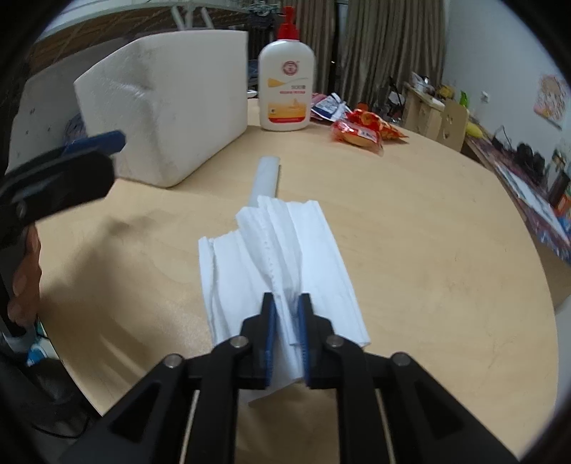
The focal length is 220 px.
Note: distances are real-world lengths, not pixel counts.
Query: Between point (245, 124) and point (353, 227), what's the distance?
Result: 229 mm
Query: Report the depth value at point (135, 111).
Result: 134 mm
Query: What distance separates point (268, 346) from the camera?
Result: 78 mm
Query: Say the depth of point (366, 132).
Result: 266 mm
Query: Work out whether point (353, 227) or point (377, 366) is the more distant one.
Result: point (353, 227)
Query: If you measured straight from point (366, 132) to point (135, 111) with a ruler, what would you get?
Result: 283 mm
